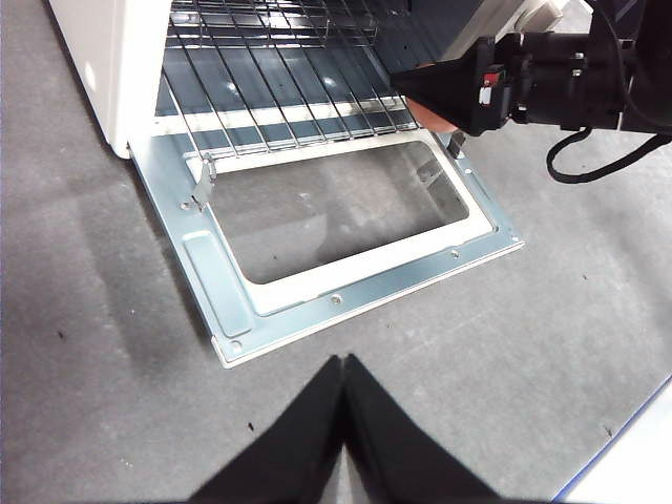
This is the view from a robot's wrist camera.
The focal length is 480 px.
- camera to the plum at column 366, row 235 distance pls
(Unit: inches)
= plum not found
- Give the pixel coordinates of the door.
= column 347, row 273
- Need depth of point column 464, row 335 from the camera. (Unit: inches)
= 16.3
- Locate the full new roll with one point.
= no full new roll visible
